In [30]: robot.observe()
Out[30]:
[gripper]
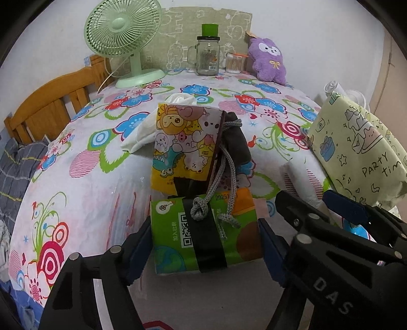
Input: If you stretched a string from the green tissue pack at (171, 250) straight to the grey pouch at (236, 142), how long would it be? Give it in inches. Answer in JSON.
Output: {"value_in": 3.9}
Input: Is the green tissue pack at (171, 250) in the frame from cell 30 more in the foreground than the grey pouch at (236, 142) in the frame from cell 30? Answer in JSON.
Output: {"value": true}
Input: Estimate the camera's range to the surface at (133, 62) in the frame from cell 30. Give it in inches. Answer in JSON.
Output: {"value_in": 14.3}
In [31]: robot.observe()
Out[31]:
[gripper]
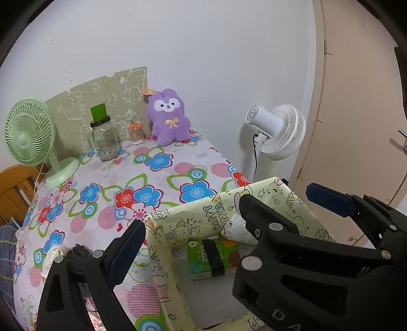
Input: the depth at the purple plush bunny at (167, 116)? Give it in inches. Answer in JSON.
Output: {"value_in": 19.2}
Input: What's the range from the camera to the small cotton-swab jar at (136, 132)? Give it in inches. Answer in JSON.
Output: {"value_in": 20.1}
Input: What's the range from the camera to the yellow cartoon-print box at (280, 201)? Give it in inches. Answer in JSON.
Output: {"value_in": 8.5}
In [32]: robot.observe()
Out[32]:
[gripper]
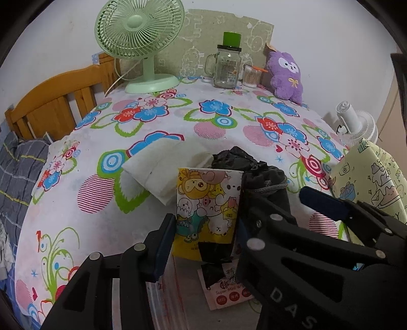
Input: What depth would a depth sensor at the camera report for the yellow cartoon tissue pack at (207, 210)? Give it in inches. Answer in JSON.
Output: {"value_in": 4.3}
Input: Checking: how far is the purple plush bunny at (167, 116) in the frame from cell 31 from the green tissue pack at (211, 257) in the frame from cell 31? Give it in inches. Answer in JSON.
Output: {"value_in": 17.7}
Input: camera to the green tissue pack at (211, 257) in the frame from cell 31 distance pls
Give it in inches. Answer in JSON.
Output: {"value_in": 7.6}
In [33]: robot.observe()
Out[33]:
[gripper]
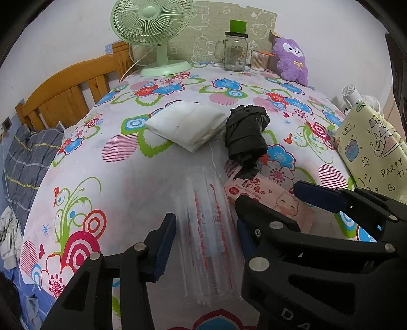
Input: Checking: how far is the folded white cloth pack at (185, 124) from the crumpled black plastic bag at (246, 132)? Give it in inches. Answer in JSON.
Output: {"value_in": 2.8}
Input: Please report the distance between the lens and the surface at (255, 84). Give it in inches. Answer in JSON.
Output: {"value_in": 13.5}
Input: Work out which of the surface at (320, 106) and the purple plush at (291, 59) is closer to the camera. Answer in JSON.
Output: {"value": "surface at (320, 106)"}
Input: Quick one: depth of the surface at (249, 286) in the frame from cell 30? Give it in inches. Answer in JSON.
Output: {"value_in": 3.8}
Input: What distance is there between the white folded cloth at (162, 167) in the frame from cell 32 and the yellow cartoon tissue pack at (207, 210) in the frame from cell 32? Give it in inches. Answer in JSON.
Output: {"value_in": 3.0}
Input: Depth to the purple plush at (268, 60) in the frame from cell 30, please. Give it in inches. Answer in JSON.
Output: {"value_in": 15.8}
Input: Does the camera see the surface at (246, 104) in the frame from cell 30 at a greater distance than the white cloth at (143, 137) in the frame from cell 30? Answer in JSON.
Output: {"value": true}
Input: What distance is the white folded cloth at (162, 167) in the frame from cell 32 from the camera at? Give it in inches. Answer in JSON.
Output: {"value_in": 6.3}
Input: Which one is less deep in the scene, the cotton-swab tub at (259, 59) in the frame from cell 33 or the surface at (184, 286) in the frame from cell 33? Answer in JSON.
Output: {"value": "surface at (184, 286) in the frame from cell 33"}
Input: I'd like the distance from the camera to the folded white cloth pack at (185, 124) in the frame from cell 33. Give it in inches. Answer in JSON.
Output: {"value_in": 6.9}
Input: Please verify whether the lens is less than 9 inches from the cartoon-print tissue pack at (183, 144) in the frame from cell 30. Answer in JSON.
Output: {"value": true}
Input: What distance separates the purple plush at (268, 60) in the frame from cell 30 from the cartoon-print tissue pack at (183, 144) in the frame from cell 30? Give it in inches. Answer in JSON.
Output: {"value_in": 21.1}
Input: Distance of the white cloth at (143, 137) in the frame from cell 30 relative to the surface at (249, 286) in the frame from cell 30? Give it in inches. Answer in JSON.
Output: {"value_in": 7.0}
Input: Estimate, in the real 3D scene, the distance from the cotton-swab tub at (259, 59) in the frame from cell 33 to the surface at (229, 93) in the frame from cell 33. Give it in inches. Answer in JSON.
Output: {"value_in": 13.0}
